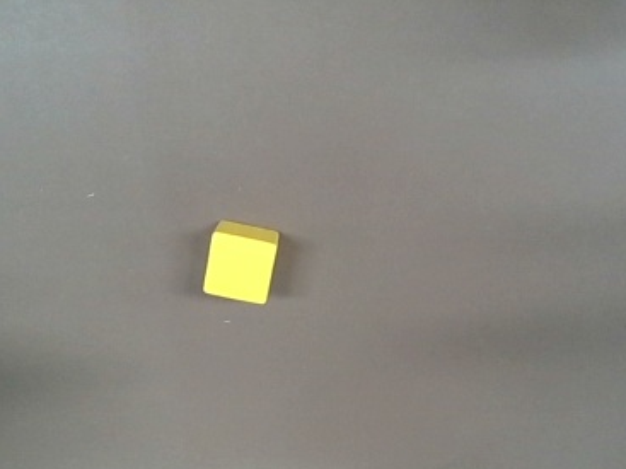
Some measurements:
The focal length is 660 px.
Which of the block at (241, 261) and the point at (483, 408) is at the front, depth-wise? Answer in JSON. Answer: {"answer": "block at (241, 261)"}
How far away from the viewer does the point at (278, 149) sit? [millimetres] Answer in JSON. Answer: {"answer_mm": 531}
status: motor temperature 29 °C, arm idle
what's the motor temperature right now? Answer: the motor temperature is 29 °C.
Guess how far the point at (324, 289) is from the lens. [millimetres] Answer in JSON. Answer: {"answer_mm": 555}
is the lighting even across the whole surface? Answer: no, there are some soft darker patches, like near the right and left edges.
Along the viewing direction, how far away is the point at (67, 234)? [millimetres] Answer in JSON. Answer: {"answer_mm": 542}
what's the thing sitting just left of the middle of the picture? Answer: a yellow block
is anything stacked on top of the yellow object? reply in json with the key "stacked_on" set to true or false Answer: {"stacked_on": false}
